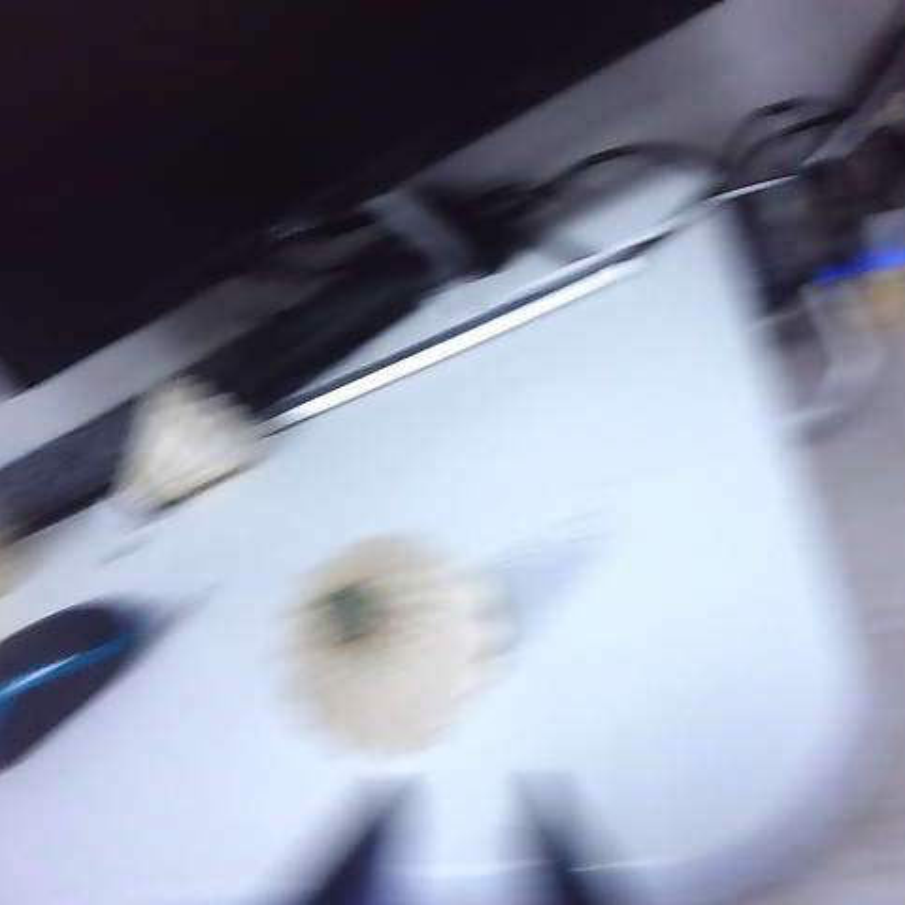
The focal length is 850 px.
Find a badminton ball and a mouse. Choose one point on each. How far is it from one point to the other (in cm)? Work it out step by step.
Badminton ball: at (376, 679), depth ≈ 28.4 cm
Mouse: at (40, 674), depth ≈ 36.2 cm
Difference across the image ≈ 15.8 cm
Depth difference = 36.2 - 28.4 = 7.8 cm
Total distance = √(difference across the image² + depth difference²) = √(15.8² + 7.8²) = 17.6 cm
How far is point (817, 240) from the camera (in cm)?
43.3
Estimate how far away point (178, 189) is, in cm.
49.2
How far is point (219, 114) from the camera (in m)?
0.47
